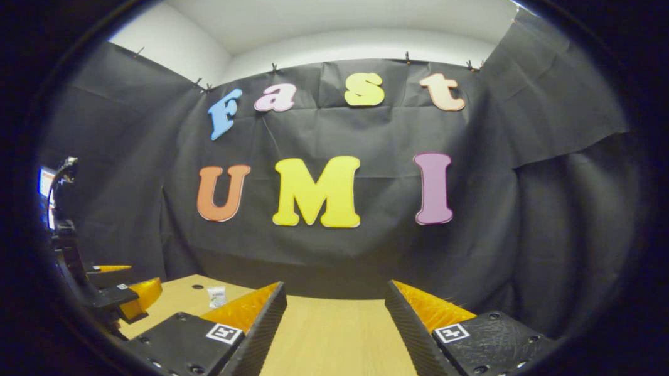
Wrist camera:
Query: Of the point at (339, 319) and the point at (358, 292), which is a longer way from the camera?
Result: the point at (358, 292)
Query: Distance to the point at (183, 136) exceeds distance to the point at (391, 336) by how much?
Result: 563 mm
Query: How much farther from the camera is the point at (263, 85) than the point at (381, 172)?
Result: 282 mm
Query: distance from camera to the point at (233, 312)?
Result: 78 mm
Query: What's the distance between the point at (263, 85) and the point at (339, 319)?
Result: 1373 mm
